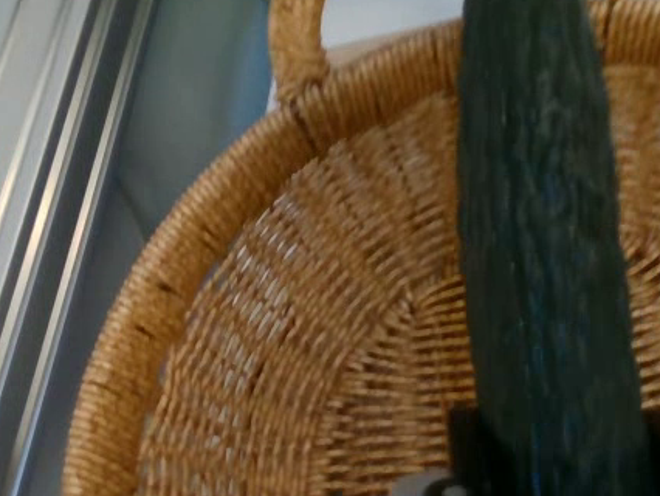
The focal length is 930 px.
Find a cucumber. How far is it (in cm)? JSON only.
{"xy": [547, 282], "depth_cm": 15.7}
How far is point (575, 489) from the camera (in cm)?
15.2
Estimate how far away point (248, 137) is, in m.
0.290
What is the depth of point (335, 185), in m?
0.306
